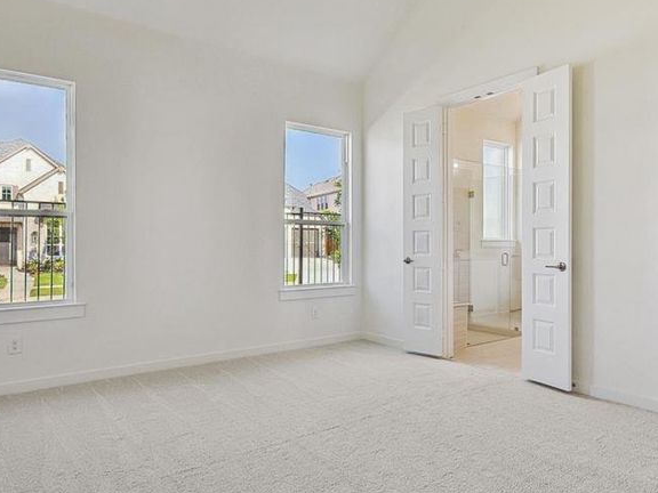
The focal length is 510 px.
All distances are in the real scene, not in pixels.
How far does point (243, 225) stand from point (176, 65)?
1522mm

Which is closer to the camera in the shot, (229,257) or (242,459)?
(242,459)

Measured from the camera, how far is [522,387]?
3.84 m

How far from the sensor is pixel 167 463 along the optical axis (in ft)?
8.73

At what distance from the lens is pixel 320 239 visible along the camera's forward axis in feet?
18.5

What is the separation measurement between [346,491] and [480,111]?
581 cm

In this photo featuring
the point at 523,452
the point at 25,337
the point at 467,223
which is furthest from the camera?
the point at 467,223

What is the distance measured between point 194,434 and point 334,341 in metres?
2.67

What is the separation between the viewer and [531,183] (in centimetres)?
397

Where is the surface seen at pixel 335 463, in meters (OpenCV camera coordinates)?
(0.04, 1.10, 2.58)

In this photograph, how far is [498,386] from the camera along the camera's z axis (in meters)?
3.89

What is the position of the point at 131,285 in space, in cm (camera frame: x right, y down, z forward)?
(-163, 33, 444)

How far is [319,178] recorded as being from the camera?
564cm

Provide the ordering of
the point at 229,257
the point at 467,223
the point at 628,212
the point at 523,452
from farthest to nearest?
the point at 467,223
the point at 229,257
the point at 628,212
the point at 523,452

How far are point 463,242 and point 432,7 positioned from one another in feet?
8.84

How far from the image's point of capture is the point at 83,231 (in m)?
4.23

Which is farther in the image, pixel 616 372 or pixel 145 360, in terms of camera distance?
pixel 145 360

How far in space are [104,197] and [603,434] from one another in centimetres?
398

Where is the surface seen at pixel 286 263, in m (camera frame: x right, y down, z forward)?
(-0.43, 0.17, 5.35)

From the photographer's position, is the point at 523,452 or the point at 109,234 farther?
the point at 109,234

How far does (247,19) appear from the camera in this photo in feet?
15.6

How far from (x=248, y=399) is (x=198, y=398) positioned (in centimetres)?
37

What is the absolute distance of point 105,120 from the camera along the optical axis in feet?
14.2
